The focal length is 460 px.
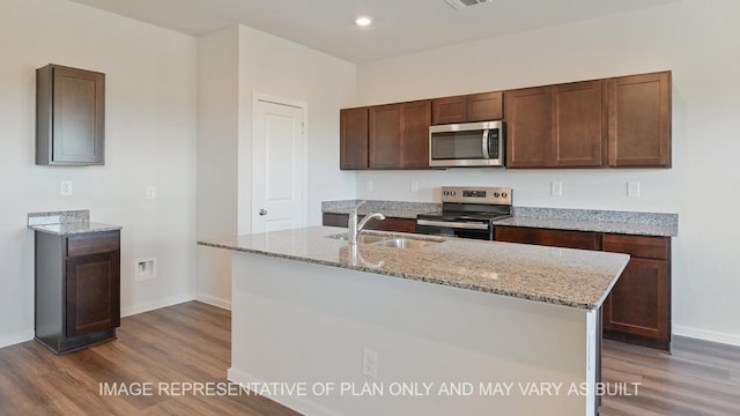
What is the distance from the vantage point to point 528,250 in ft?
7.88

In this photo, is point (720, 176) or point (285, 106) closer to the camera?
point (720, 176)

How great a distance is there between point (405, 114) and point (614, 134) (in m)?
1.99

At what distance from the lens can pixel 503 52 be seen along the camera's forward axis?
176 inches

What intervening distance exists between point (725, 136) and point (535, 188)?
1.45 meters

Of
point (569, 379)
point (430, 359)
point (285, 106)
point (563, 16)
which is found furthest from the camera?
point (285, 106)

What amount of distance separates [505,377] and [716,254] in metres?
2.77

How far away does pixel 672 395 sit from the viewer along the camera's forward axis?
263cm

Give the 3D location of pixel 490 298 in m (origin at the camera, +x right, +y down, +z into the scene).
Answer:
(0.47, 0.35, 1.79)

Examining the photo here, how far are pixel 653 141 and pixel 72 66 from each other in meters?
4.54

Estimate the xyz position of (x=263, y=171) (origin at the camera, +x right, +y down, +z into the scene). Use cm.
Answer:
(-103, -35, 441)

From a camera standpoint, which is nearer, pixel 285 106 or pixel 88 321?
pixel 88 321

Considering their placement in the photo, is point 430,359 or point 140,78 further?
point 140,78

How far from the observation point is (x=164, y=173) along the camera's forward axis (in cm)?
432

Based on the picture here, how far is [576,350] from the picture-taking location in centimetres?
159

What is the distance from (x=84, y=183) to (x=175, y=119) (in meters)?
1.00

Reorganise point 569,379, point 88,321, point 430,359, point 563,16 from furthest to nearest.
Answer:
point 563,16 → point 88,321 → point 430,359 → point 569,379

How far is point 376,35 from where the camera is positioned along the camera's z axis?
442 centimetres

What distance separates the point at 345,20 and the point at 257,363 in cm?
290

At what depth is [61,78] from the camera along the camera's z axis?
10.9 feet

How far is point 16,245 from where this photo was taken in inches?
134

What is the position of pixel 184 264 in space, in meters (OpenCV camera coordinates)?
(-1.83, 0.55, 4.52)

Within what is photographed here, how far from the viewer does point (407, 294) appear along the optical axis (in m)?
2.01
